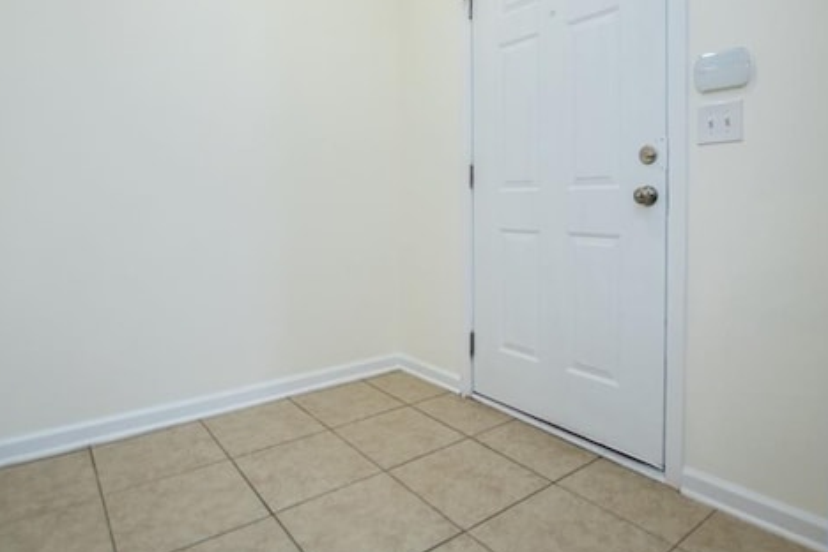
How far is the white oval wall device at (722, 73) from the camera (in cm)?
146.9
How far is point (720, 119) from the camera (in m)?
1.484
